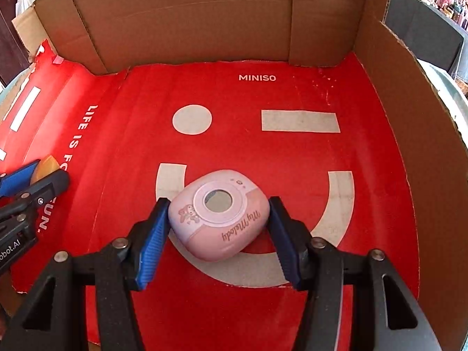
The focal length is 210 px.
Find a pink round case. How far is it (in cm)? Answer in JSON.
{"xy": [216, 216], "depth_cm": 9.3}
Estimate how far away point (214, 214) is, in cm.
9.3
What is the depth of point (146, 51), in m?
0.204
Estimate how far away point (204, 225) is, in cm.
9.1
